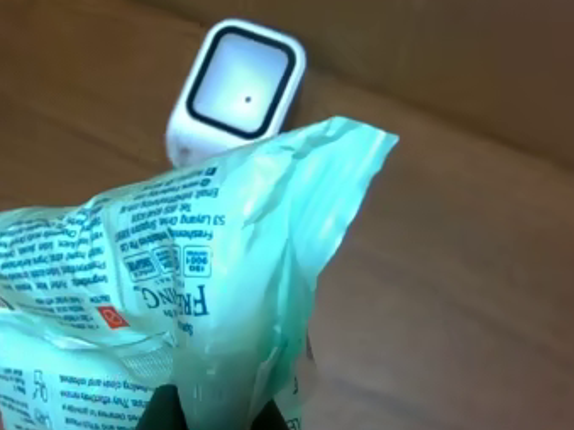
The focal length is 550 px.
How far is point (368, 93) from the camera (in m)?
0.530
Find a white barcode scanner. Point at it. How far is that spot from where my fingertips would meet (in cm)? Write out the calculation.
Where the fingertips would meet: pixel (221, 417), depth ≈ 9.5 cm
White barcode scanner: pixel (244, 80), depth ≈ 44.8 cm
Forward = object depth - fingertip depth = 44.8 - 9.5 = 35.3 cm
Right of the fingertips ≈ 1.8 cm
Down from the fingertips ≈ -14.5 cm
Total distance = √(forward² + right² + down²) = √(35.3² + 1.8² + (-14.5)²) = 38.2 cm
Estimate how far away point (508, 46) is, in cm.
41.1
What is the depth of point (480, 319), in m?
0.439
